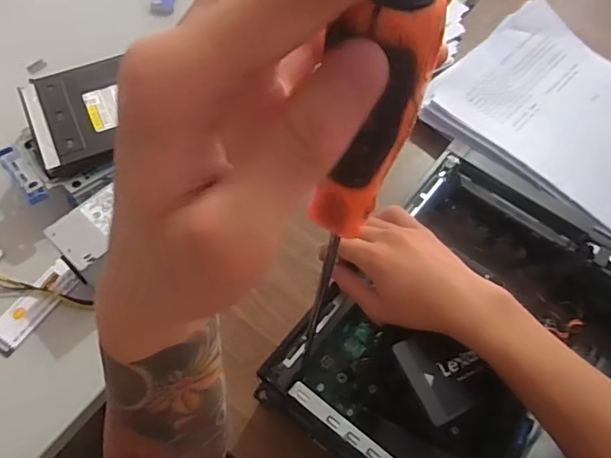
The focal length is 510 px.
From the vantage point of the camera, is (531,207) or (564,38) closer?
(531,207)

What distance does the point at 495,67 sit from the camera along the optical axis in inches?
25.41

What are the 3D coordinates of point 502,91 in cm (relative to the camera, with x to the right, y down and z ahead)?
(24.3, -16.6, 63.3)

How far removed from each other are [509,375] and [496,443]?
6.6 cm

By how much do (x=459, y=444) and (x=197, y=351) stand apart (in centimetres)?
28.6

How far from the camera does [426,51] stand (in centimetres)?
13.1

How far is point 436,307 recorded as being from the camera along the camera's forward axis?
14.95 inches

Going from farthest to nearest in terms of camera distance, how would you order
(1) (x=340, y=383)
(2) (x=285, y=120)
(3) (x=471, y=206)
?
(3) (x=471, y=206)
(1) (x=340, y=383)
(2) (x=285, y=120)

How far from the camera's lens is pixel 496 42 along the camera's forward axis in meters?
0.663

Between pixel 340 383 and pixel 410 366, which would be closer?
pixel 410 366

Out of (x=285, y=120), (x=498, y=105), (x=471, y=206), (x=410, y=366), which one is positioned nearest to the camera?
(x=285, y=120)

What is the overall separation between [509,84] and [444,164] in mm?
198

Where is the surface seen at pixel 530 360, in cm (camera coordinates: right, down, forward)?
(16.6, 9.8, 36.2)

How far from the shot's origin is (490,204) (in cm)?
53.0

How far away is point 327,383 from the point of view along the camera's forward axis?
485mm

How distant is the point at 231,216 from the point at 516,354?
312 mm

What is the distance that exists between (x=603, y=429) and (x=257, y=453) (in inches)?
11.54

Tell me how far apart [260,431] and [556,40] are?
60.9 cm

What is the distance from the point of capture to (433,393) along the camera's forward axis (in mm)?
380

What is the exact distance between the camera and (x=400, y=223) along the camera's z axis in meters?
0.437

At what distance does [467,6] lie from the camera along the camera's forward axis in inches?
30.51

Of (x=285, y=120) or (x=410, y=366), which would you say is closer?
(x=285, y=120)

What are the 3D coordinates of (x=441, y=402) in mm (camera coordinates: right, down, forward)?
(106, 135, 381)
